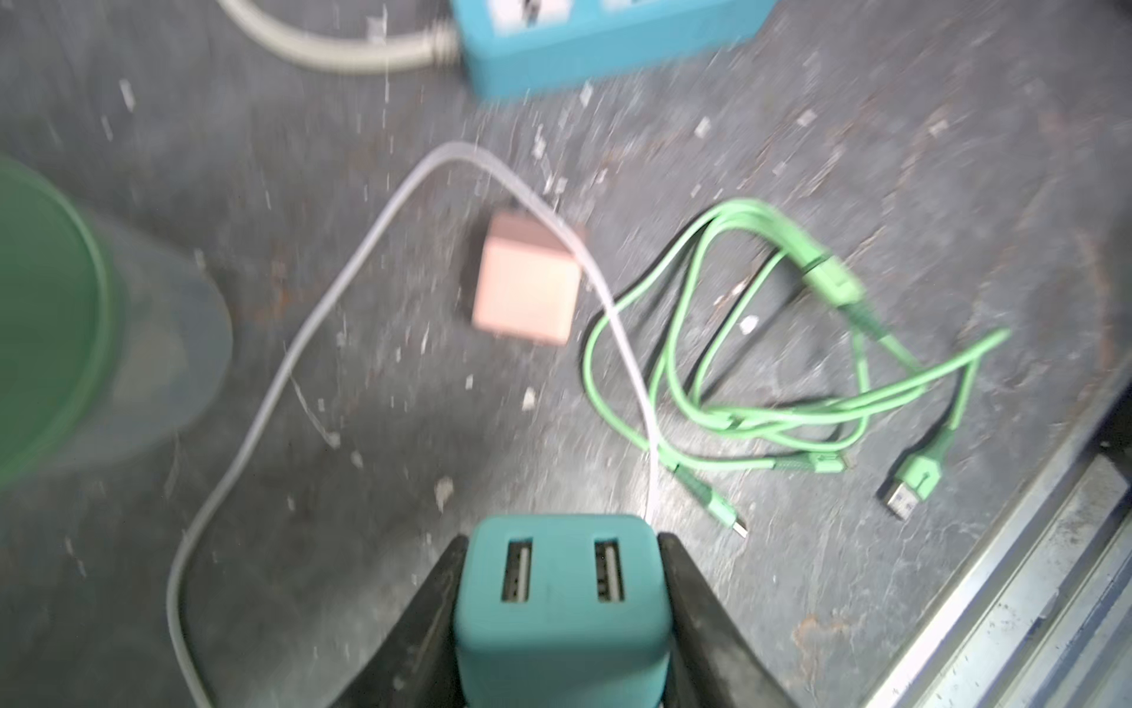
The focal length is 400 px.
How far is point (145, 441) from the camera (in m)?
0.154
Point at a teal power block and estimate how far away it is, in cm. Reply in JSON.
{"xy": [556, 647], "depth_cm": 6.8}
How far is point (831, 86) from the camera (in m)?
0.213
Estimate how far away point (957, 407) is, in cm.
19.8
